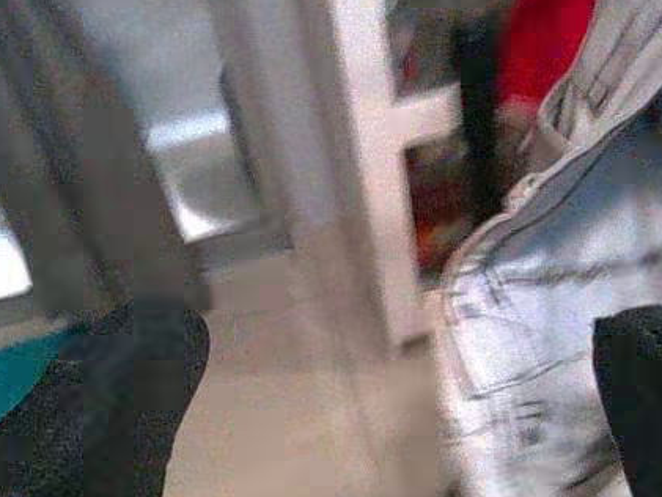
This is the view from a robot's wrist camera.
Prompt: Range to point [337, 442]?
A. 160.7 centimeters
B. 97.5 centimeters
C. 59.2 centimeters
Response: B

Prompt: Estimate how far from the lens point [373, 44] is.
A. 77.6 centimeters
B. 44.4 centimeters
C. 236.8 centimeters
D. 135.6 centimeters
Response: A

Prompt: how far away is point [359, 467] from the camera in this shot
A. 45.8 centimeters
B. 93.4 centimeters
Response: B

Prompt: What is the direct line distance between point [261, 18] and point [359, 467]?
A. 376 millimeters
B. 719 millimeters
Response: B

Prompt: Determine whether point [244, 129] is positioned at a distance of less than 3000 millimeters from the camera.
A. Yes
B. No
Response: A

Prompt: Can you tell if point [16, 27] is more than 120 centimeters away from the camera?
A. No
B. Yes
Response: A

